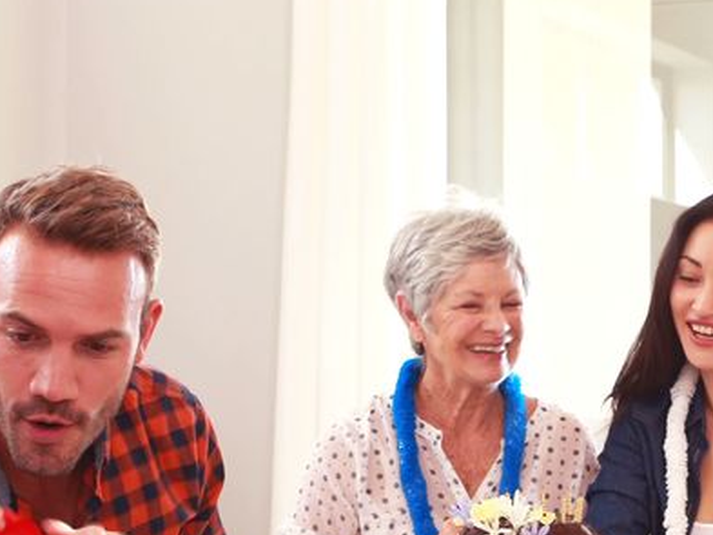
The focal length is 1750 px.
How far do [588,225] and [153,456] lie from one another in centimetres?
231

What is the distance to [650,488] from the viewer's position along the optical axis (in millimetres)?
3117

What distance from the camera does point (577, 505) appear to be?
2352mm

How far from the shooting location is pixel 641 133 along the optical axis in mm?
4683

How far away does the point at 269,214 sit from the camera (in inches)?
184

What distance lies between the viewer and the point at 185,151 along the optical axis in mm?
4809

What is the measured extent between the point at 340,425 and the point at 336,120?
1.46 meters

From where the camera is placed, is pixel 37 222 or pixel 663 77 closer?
pixel 37 222

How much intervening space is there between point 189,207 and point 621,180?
3.82 feet

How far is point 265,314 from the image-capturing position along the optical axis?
4.66 metres

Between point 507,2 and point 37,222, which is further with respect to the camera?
point 507,2

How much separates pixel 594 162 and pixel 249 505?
1.30 metres

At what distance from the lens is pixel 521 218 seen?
473cm

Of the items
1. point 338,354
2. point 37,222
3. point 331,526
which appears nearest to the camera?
point 37,222

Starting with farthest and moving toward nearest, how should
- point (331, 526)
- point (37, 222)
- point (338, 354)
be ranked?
point (338, 354) > point (331, 526) > point (37, 222)

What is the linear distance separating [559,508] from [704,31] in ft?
6.16

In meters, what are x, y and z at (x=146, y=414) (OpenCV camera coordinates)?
(-0.31, 0.22, 2.64)

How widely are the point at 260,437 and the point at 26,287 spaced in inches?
91.2

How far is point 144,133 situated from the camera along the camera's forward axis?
487 cm

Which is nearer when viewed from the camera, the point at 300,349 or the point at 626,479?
the point at 626,479

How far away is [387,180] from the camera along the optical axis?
446cm

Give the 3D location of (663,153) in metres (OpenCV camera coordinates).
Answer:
(0.82, -0.31, 4.67)

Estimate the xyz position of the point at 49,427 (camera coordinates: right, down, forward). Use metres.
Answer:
(-0.41, 0.22, 2.42)
